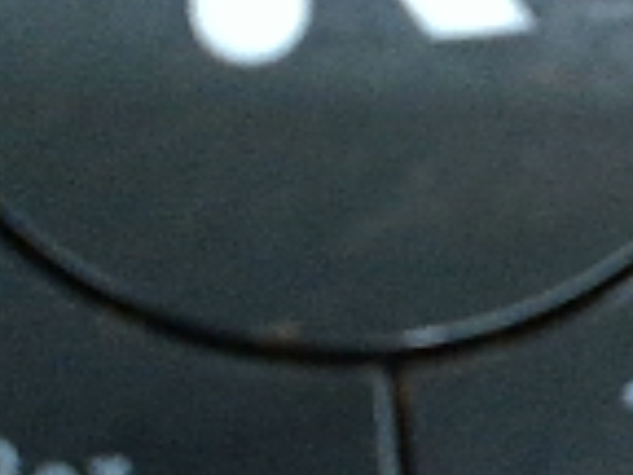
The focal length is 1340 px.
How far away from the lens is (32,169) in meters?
0.053

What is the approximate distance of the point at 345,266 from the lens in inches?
2.05

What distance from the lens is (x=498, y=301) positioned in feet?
0.170

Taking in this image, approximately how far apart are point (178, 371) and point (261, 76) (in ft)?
0.039

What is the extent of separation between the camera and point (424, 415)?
5.1 centimetres

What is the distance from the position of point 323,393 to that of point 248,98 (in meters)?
0.012

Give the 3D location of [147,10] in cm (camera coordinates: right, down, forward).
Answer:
(-0.7, -0.9, 5.4)

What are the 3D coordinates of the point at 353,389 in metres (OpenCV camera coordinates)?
(0.001, 0.006, 0.052)

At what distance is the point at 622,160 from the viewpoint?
52 millimetres

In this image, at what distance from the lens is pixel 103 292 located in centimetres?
5.2

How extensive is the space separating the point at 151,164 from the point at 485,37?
0.56 inches

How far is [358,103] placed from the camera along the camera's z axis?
0.053 m

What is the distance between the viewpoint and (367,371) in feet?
0.170

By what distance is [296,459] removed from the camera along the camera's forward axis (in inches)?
2.02

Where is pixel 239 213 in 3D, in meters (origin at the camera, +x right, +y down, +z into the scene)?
(-0.003, -0.001, 0.052)

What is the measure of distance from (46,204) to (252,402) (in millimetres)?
11
